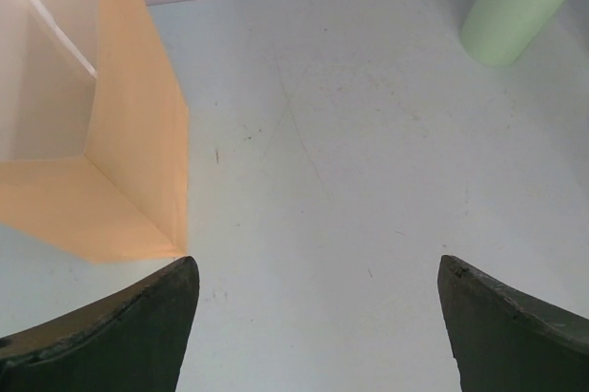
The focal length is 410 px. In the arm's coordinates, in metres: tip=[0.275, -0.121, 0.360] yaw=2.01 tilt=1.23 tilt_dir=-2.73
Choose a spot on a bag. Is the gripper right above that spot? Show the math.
Bag: at (51, 111)
Spot straight below the gripper: (297, 332)
Error right in the picture: about -0.254 m
Error up in the picture: about 0.204 m
Picture right, in the arm's axes = (cos(yaw), sin(yaw)) = (cos(2.01), sin(2.01)) = (-0.425, 0.905)
Picture up, in the arm's axes = (-sin(yaw), cos(yaw)) = (-0.905, -0.425)
Move = error right * picture right + error up * picture up = -0.254 * (-0.425, 0.905) + 0.204 * (-0.905, -0.425) = (-0.077, -0.317) m
New position = tip + move = (0.275, -0.121) + (-0.077, -0.317) = (0.198, -0.438) m
Distance to move = sqrt((-0.077)^2 + (-0.317)^2) = 0.326 m
Lined up (within 0.02 m)? 0.326 >= 0.02, so no
